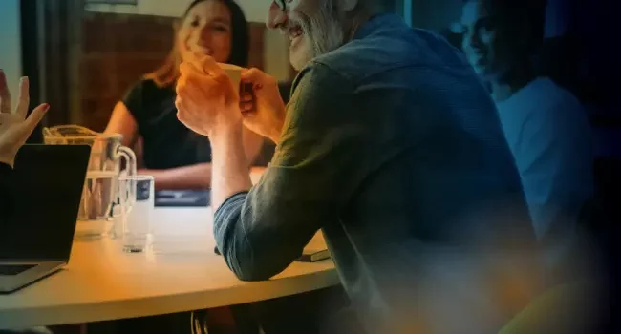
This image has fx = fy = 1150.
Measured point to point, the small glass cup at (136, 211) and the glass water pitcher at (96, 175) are 0.20 meters apart.
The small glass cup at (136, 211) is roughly 0.05 meters across.
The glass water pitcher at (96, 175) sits 2.15 meters from the camera.
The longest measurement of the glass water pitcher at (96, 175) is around 0.20 meters.
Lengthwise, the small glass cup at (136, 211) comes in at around 0.13 meters.
